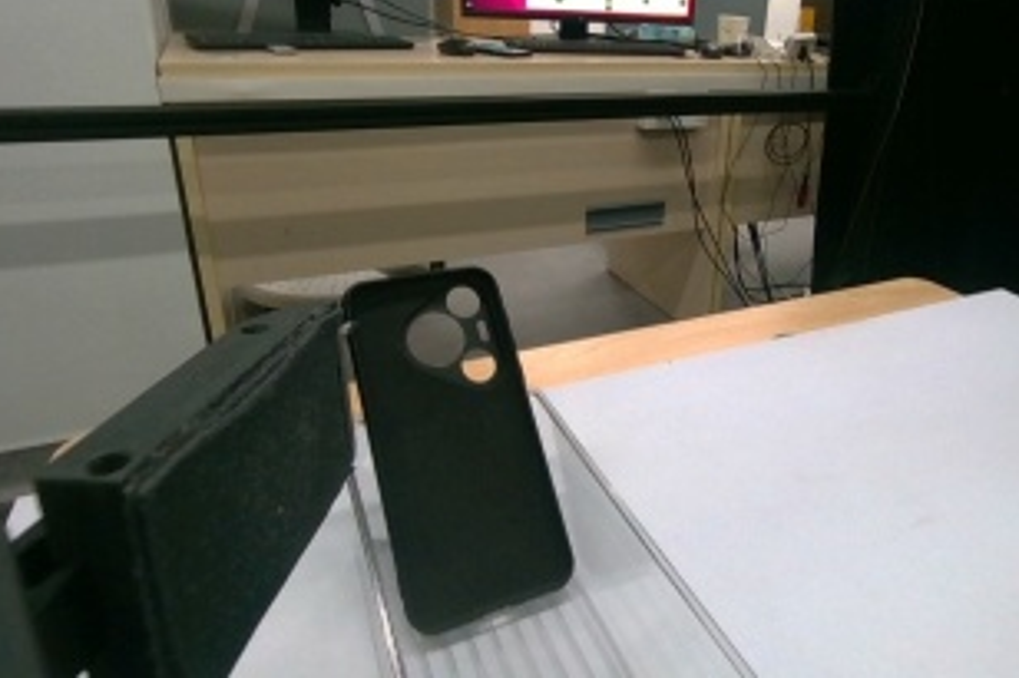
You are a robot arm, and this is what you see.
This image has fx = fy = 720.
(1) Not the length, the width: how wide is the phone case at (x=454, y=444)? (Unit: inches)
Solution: 3.0 in.
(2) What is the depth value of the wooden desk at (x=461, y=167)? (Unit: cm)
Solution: 149.7 cm.
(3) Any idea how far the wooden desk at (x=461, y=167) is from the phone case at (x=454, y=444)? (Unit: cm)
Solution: 122.1 cm.
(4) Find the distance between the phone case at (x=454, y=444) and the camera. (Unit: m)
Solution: 0.343 m.
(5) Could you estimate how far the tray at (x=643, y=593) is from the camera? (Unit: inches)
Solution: 10.9 in.
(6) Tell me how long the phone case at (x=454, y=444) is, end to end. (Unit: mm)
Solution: 164 mm.
